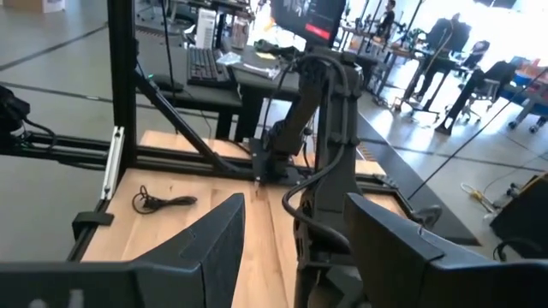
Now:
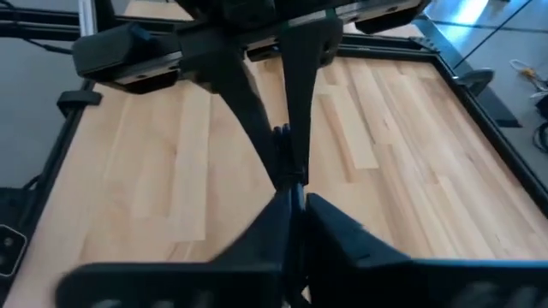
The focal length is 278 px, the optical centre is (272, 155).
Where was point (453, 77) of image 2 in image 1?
[411, 211]
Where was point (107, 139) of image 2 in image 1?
[113, 260]
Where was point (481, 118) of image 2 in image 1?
hidden
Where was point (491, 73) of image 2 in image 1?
[440, 209]
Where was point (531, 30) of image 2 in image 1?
[471, 159]
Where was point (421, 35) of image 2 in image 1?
[382, 172]
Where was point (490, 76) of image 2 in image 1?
[439, 212]
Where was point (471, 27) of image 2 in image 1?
[424, 154]
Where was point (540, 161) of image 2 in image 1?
hidden
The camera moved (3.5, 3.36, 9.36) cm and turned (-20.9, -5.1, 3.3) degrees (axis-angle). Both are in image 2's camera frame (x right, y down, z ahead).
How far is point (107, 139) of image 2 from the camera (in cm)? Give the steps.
In image 1: (113, 260)
Lens distortion: small
Without the rotation = (113, 260) rotated by (20.9, 5.1, -3.3) degrees = (157, 159)
Shift in x = 157 − 107 = 50 px
Pixels from centre = 157 − 272 = -115 px
Depth = (focal length × move right − pixels from centre × move ahead) / shift = (278 × 3.5 − (-115) × 9.36) / 50 = (973 − (-1076.4)) / 50 = 2049.4 / 50 = 41.0 cm
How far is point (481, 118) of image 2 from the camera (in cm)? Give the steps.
In image 1: hidden, so can't triangulate
Estimated depth ≈ 55.2 cm
